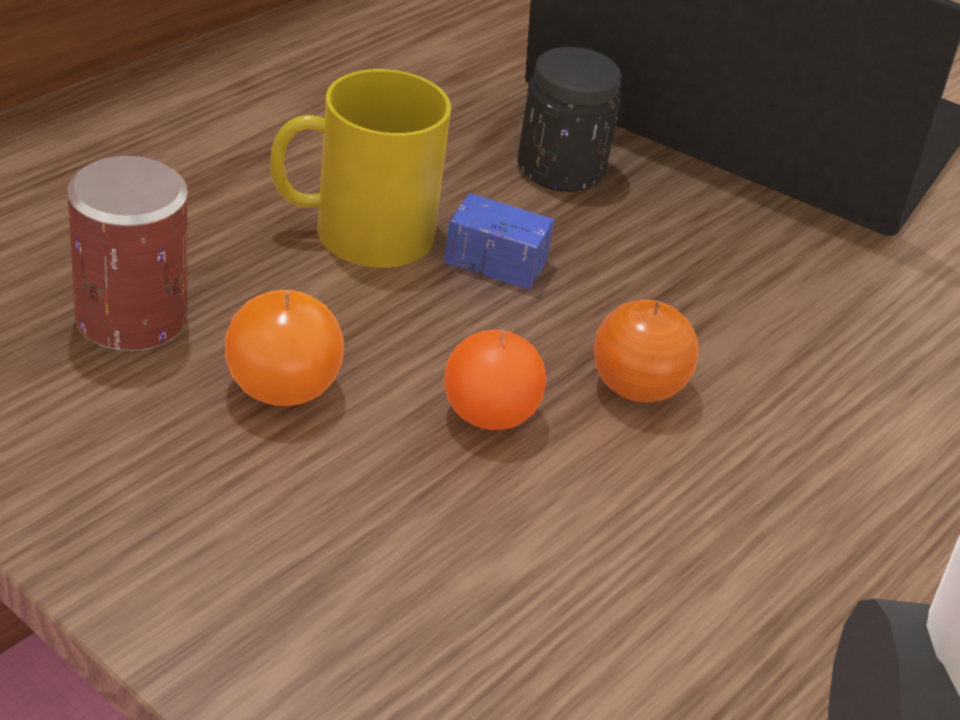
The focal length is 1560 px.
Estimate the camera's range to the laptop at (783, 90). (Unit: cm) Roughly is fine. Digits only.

120

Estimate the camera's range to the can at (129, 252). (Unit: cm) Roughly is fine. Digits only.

97

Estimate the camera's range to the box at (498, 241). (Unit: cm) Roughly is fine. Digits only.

112

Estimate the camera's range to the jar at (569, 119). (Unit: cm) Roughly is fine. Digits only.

119

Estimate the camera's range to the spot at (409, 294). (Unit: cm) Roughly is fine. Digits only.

111

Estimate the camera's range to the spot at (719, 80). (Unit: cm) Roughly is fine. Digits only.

123

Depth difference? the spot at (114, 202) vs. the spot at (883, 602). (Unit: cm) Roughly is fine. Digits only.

33

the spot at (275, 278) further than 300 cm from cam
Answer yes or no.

no

